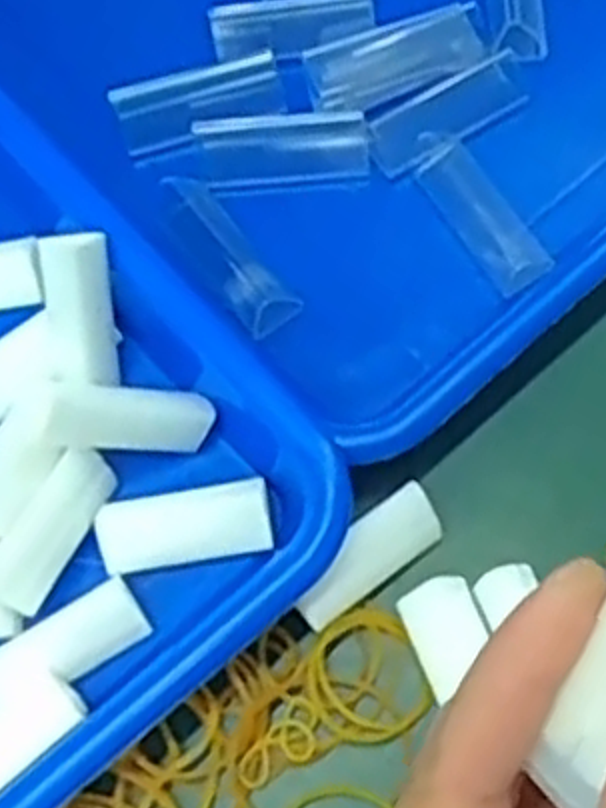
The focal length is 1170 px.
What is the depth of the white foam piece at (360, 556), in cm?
32.5
